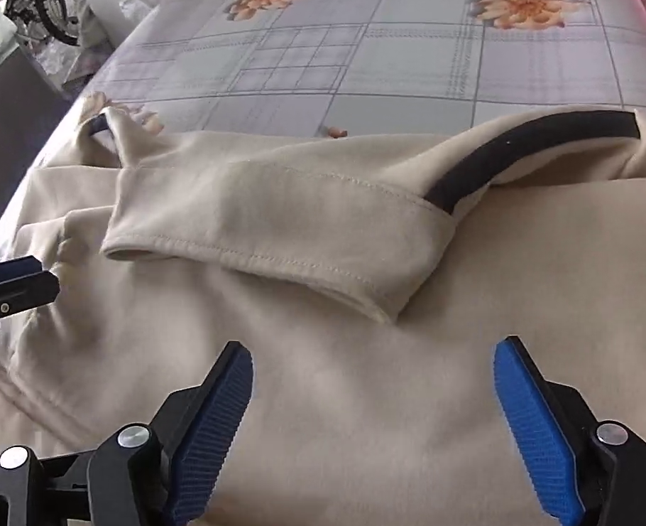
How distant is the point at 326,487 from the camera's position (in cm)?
14.5

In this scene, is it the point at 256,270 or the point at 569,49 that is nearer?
the point at 256,270

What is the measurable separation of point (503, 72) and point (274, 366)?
0.240 m

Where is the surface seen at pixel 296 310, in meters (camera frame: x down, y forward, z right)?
(0.022, 0.201, -0.012)

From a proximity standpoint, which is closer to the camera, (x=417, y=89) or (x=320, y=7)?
(x=417, y=89)

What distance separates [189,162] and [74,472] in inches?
7.97

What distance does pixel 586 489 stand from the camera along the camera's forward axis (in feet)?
0.194

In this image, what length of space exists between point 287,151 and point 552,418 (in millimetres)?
183

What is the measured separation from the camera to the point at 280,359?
19.5 centimetres

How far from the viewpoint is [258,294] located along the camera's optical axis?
21.2 centimetres

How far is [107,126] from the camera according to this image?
318 millimetres

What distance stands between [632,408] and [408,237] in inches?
4.65

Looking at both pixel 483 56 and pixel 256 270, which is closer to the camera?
pixel 256 270

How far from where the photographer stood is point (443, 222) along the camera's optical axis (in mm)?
182

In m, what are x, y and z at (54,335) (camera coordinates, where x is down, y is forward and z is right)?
(0.047, 0.234, -0.170)

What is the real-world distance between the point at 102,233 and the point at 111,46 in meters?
1.633

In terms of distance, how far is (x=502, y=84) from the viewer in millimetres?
258

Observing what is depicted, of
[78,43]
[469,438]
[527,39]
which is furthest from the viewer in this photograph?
[78,43]

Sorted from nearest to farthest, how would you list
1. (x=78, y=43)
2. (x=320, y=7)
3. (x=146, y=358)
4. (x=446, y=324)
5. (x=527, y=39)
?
(x=446, y=324)
(x=146, y=358)
(x=527, y=39)
(x=320, y=7)
(x=78, y=43)

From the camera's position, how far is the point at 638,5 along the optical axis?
0.858 ft

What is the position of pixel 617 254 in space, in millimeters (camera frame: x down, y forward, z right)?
(-3, 161, 129)

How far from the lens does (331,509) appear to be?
14.1cm

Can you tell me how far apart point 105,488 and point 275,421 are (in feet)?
0.390
